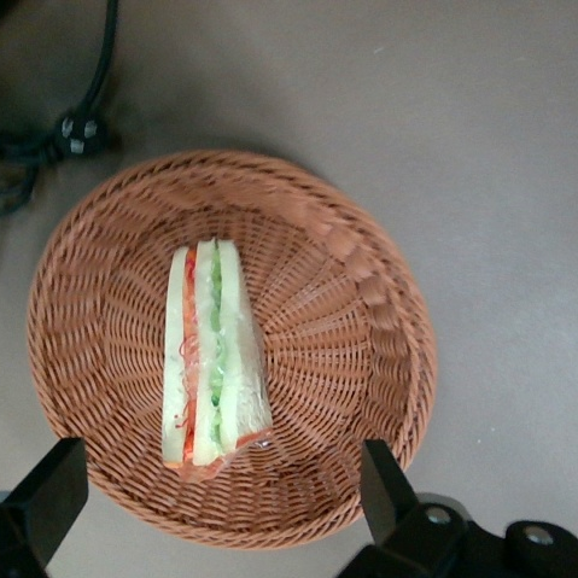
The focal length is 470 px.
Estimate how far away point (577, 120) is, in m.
0.30
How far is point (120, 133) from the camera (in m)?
0.36
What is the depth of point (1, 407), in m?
0.44
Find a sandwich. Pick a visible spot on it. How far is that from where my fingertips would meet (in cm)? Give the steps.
Where the fingertips would meet: at (227, 445), depth ≈ 16.3 cm
Sandwich: at (215, 397), depth ≈ 27.0 cm
Forward = object depth - fingertip depth = 27.0 - 16.3 = 10.7 cm
Right of the fingertips ≈ -1.5 cm
Down from the fingertips ≈ 0.6 cm
Distance = √(forward² + right² + down²) = √(10.7² + (-1.5)² + 0.6²) = 10.8 cm
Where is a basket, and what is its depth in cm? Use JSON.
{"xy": [340, 314], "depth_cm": 34.2}
